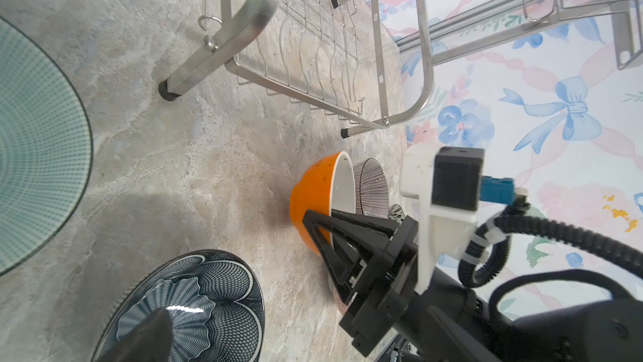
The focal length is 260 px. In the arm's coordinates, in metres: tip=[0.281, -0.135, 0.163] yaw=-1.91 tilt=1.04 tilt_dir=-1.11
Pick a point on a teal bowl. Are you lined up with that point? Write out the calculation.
Teal bowl: at (13, 136)
Going straight down, the gripper lands at: (135, 275)
Error right in the picture: about -0.073 m
Error up in the picture: about 0.075 m
Picture right, in the arm's axes = (cos(yaw), sin(yaw)) = (cos(-1.91), sin(-1.91)) = (-0.333, -0.943)
Picture up, in the arm's axes = (-sin(yaw), cos(yaw)) = (0.943, -0.333)
Move = error right * picture right + error up * picture up = -0.073 * (-0.333, -0.943) + 0.075 * (0.943, -0.333) = (0.095, 0.044) m
New position = tip + move = (0.281, -0.135) + (0.095, 0.044) = (0.376, -0.091) m
Length of the move = sqrt(0.095^2 + 0.044^2) = 0.105 m
Lined up (within 0.02 m)? 0.105 >= 0.02, so no
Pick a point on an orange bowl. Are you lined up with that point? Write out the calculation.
Orange bowl: at (322, 192)
Going straight down, the gripper lands at: (135, 275)
Error right in the picture: about 0.124 m
Error up in the picture: about 0.062 m
Picture right, in the arm's axes = (cos(yaw), sin(yaw)) = (cos(-1.91), sin(-1.91)) = (-0.333, -0.943)
Picture up, in the arm's axes = (-sin(yaw), cos(yaw)) = (0.943, -0.333)
Move = error right * picture right + error up * picture up = 0.124 * (-0.333, -0.943) + 0.062 * (0.943, -0.333) = (0.017, -0.138) m
New position = tip + move = (0.281, -0.135) + (0.017, -0.138) = (0.298, -0.273) m
Length of the move = sqrt(0.017^2 + (-0.138)^2) = 0.139 m
Lined up (within 0.02 m)? 0.139 >= 0.02, so no
